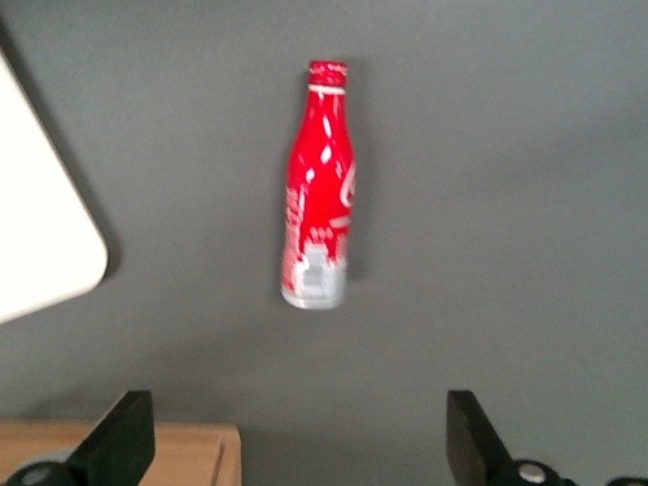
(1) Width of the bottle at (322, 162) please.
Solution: about 5.1 cm
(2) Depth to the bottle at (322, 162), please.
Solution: about 36.1 cm
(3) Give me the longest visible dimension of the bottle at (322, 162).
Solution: about 18.6 cm
